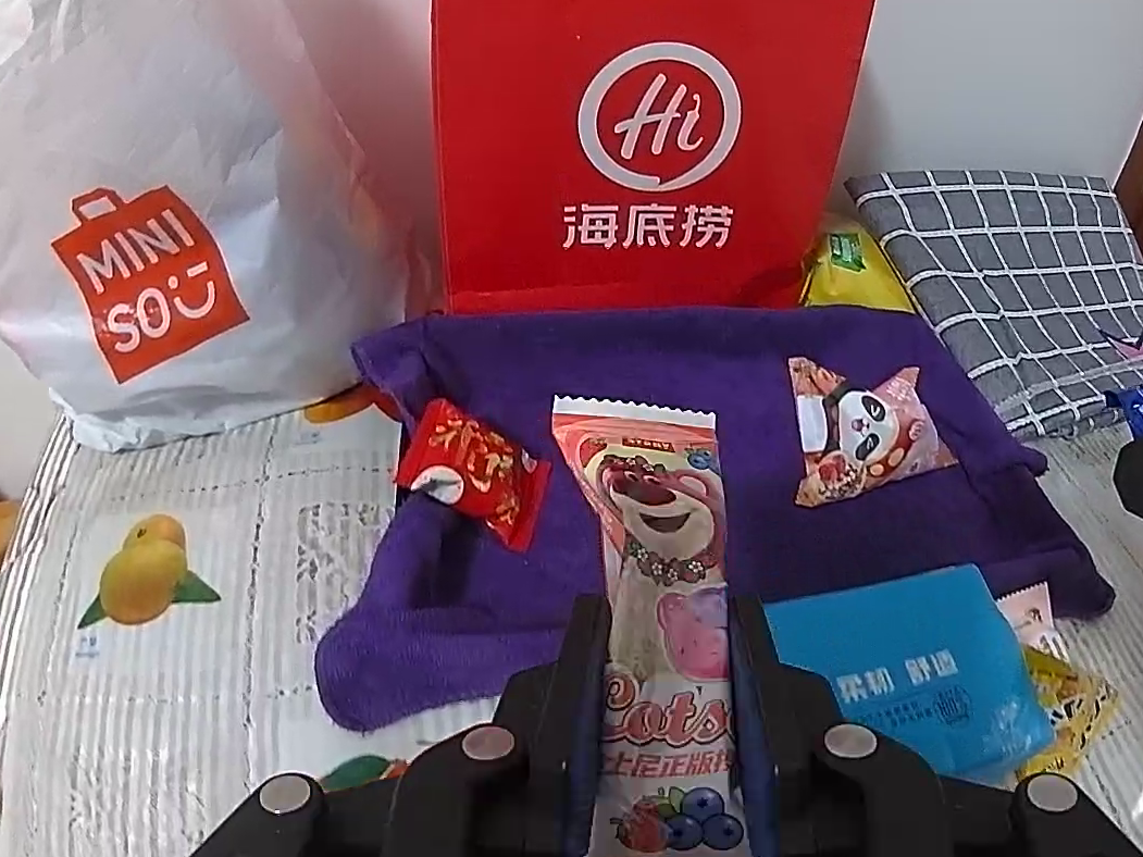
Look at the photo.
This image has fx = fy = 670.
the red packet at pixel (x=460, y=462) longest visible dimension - 7.0 centimeters
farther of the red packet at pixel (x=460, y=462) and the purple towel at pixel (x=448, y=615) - The red packet
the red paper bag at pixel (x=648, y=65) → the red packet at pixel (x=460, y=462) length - 20.9 centimeters
